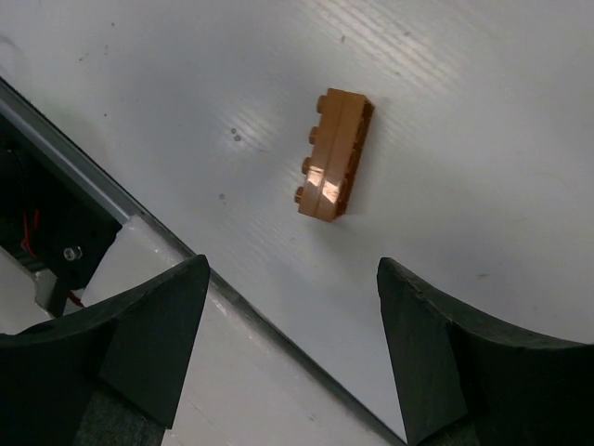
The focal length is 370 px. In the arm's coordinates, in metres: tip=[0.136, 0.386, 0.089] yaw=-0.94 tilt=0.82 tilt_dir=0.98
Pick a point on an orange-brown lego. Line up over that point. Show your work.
Orange-brown lego: pixel (337, 138)
Going straight down, the gripper lands at: (339, 238)
Gap right in the picture ≈ 0.008 m
Gap up in the picture ≈ 0.055 m
Picture right, in the arm's axes = (cos(yaw), sin(yaw)) = (cos(-0.94), sin(-0.94)) = (0.590, -0.808)
Picture up, in the arm's axes = (-sin(yaw), cos(yaw)) = (0.808, 0.590)
Move = gap right × picture right + gap up × picture up = 0.008 × (0.590, -0.808) + 0.055 × (0.808, 0.590) = (0.049, 0.026) m
New position = tip + move = (0.136, 0.386) + (0.049, 0.026) = (0.185, 0.412) m
Length of the move = √(0.049² + 0.026²) = 0.055 m
Lined up already (within 0.02 m)? 0.055 ≥ 0.02, so no
